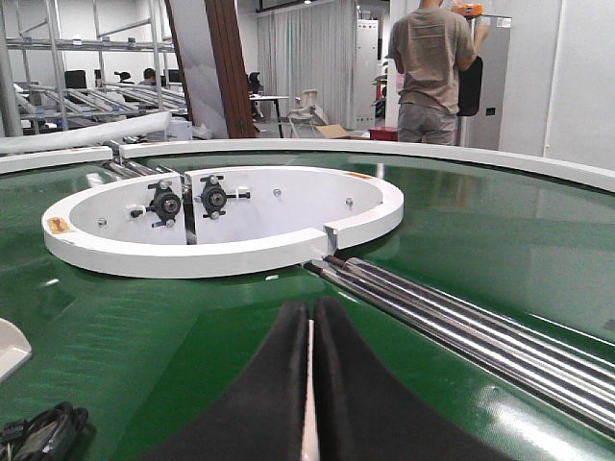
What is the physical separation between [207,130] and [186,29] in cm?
46.0

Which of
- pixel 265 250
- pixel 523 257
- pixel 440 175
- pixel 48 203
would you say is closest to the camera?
pixel 265 250

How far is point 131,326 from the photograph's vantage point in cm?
51.5

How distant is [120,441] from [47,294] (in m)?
0.303

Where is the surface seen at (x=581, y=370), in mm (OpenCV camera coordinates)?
(250, 143, 434)

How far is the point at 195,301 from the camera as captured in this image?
0.570m

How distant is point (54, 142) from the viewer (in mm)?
1875

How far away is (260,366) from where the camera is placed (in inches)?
3.40

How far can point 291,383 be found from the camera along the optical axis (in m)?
0.079

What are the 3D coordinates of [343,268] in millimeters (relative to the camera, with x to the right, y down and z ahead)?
(52, 78, 667)

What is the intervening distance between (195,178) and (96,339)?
0.666m

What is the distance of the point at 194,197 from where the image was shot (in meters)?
1.126

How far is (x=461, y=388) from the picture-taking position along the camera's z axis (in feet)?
1.349

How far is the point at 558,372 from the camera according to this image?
1.414 feet

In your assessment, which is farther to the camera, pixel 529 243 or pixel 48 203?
pixel 48 203

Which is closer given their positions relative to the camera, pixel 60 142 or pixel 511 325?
pixel 511 325

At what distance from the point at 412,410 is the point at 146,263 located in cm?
59.2

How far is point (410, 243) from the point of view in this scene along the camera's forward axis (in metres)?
0.768

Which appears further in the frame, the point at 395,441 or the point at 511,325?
the point at 511,325

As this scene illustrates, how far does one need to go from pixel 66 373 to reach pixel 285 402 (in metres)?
0.440

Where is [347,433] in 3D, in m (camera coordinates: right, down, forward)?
(0.005, 0.030, 0.064)

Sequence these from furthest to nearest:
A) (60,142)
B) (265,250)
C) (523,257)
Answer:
(60,142)
(523,257)
(265,250)

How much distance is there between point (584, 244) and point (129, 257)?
26.82 inches
